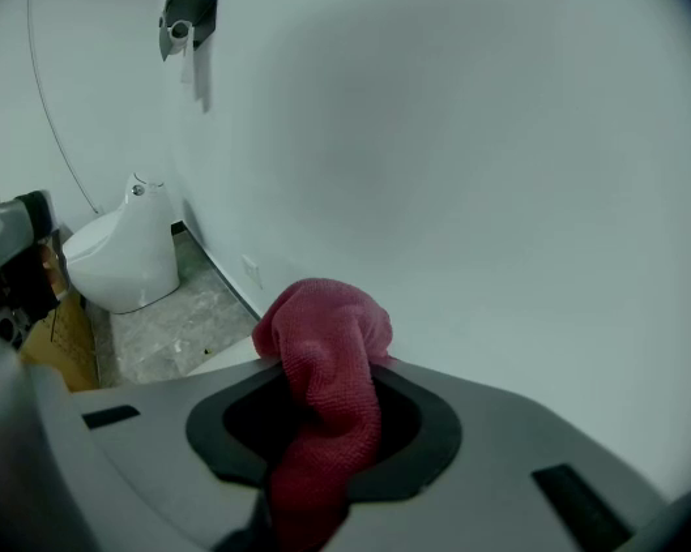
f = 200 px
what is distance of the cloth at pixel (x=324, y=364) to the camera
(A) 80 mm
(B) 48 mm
A
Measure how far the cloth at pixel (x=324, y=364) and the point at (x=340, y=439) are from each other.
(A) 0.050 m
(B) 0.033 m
B
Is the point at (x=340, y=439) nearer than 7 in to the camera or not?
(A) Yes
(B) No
A
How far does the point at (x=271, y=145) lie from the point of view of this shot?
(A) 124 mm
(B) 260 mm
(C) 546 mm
B
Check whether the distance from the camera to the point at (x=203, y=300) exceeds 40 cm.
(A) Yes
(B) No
A
